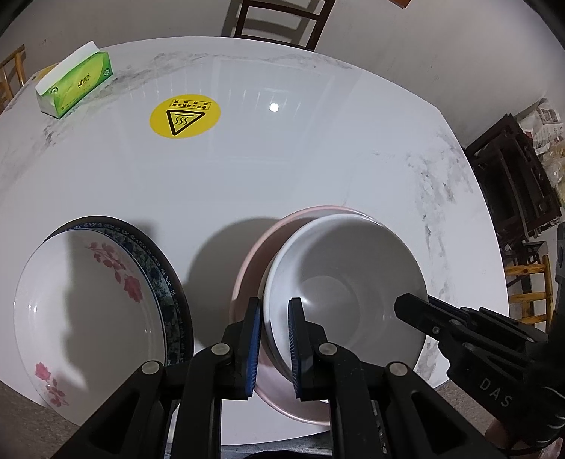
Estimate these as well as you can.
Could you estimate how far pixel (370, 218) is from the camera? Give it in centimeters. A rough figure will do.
Close to 15 centimeters.
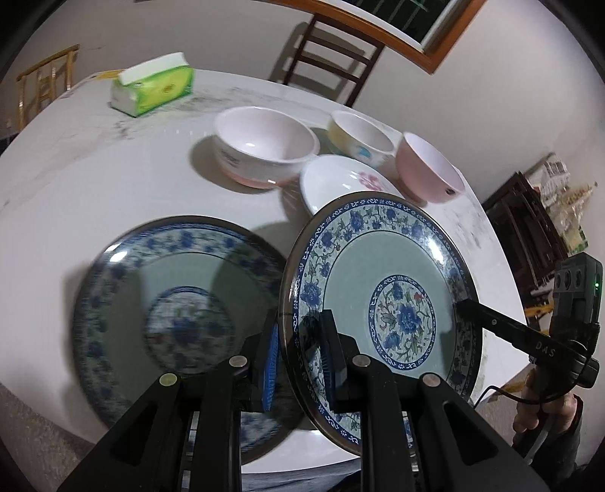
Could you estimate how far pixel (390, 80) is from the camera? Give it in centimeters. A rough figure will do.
Close to 88 centimeters.
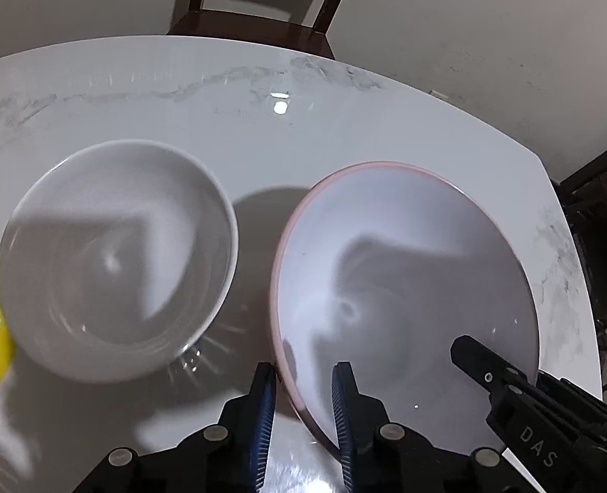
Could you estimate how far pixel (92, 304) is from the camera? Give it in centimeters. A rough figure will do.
Close to 15 centimeters.
